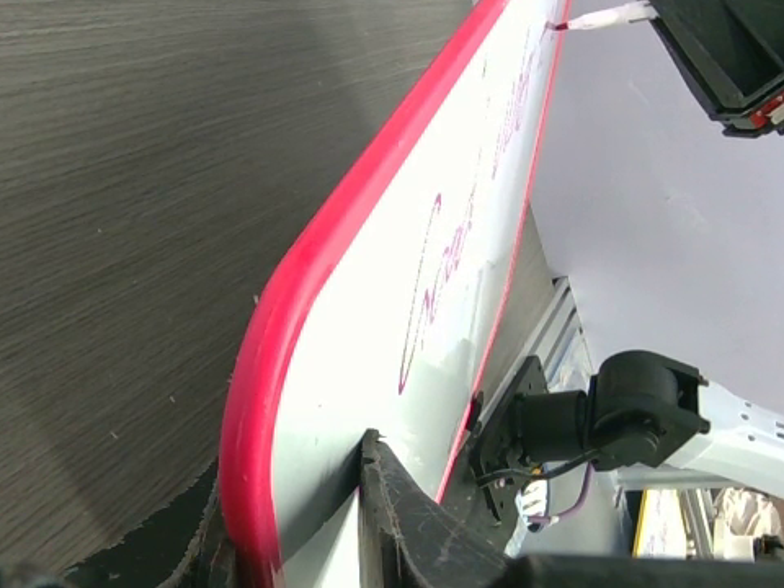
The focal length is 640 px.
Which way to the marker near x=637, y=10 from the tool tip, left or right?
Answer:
I'm going with right.
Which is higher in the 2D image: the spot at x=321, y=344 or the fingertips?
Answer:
In the 2D image, the spot at x=321, y=344 appears higher than the fingertips.
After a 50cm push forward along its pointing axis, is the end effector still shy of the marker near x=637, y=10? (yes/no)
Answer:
no
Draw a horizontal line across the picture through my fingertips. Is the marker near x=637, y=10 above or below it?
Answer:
The marker near x=637, y=10 appears above the fingertips in the picture.
